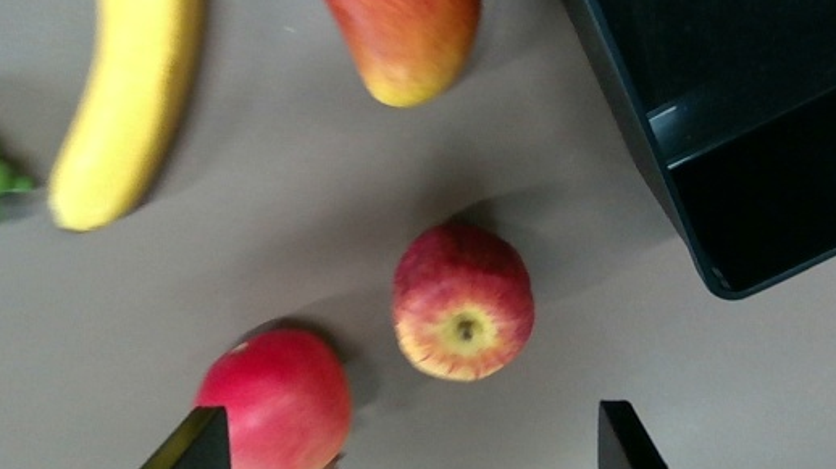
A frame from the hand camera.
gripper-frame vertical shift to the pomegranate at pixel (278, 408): 5.9 cm down
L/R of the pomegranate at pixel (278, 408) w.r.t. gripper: Left
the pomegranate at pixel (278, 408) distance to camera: 29.9 cm
